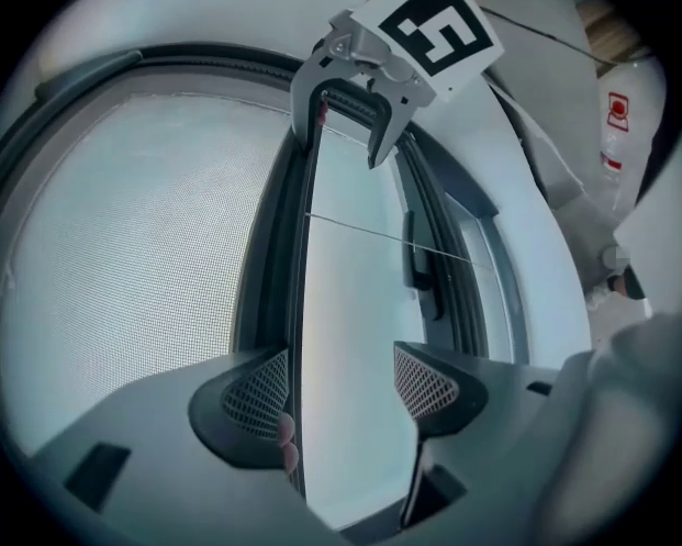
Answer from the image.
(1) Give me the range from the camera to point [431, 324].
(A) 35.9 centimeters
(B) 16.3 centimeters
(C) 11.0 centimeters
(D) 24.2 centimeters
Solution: D
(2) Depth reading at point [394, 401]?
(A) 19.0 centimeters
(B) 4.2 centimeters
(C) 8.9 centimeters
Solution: A
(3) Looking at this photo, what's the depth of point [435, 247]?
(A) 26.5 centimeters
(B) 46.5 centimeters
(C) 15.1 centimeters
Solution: A
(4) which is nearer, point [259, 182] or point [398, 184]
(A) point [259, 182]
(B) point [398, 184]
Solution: A
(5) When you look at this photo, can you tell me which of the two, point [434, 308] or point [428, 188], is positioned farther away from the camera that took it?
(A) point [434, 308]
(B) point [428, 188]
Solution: B
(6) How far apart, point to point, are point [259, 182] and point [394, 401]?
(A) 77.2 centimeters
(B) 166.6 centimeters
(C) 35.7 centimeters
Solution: C
